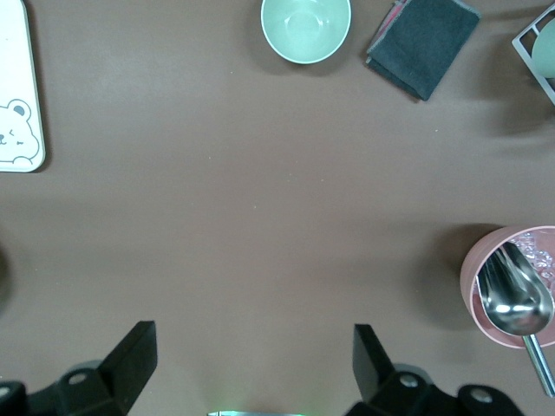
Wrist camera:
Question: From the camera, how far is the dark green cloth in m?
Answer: 0.482 m

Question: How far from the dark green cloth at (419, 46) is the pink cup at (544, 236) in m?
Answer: 0.359 m

